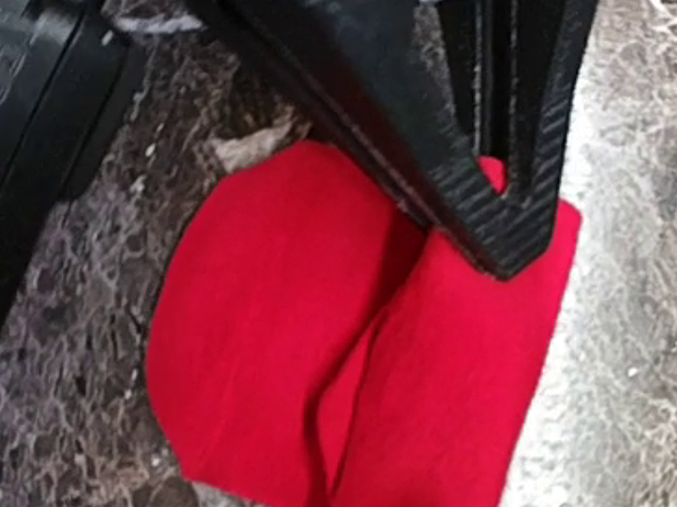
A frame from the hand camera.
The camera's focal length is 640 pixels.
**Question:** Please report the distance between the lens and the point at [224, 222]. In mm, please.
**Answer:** Approx. 138 mm.

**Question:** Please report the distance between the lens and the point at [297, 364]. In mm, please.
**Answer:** Approx. 134 mm.

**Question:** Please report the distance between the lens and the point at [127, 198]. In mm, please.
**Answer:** Approx. 146 mm.

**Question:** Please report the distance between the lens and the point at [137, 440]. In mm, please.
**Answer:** Approx. 138 mm.

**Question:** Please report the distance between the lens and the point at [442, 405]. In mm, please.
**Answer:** Approx. 116 mm.

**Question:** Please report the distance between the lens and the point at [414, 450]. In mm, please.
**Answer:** Approx. 116 mm.

